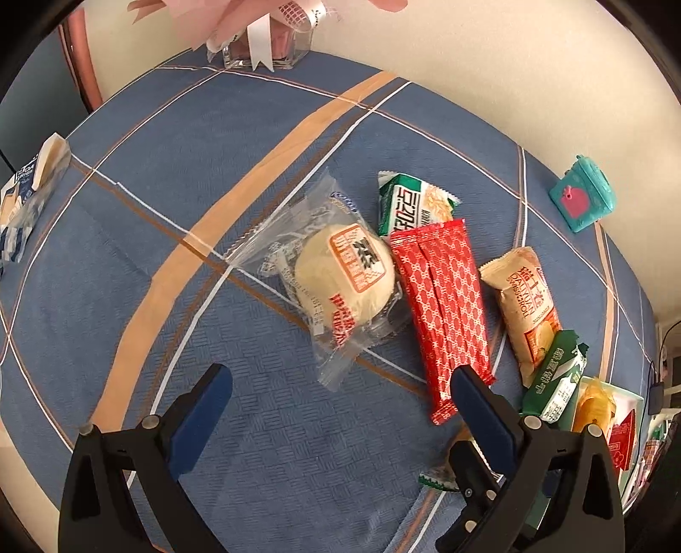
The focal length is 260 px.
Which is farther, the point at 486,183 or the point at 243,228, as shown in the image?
the point at 486,183

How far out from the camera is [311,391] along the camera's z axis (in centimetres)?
14.3

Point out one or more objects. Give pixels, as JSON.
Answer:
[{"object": "plain cream wall", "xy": [490, 64]}]

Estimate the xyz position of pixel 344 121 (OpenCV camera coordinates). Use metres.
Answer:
(0.005, -0.169, 0.221)

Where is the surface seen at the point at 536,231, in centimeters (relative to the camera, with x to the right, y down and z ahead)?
(21.2, -6.5, 21.8)

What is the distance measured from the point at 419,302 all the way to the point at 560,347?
0.411 feet

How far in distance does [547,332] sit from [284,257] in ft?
0.640

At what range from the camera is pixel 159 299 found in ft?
0.469

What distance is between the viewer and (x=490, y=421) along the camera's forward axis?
6.9cm

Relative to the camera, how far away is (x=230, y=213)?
0.171 metres

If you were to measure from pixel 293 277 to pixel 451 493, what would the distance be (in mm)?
181

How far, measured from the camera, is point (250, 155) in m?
0.191

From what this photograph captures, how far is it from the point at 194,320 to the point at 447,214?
18.7 cm

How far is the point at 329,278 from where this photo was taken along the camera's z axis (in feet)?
0.377

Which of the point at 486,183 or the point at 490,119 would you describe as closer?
the point at 486,183

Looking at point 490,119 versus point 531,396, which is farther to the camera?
point 490,119

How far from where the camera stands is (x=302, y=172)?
191mm

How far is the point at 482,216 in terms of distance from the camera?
207mm
